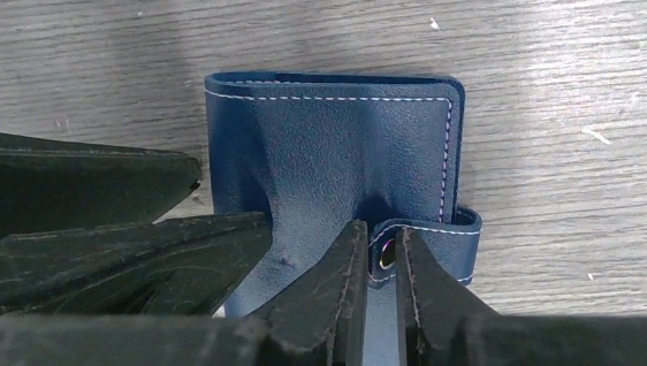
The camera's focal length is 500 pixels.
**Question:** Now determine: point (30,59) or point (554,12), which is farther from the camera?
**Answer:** point (30,59)

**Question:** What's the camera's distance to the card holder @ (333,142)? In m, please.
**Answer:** roughly 0.148 m

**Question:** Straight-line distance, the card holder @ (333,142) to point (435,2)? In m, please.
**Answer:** roughly 0.050 m

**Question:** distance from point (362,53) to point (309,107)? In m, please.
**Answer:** roughly 0.024 m

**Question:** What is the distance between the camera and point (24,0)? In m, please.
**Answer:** roughly 0.160 m

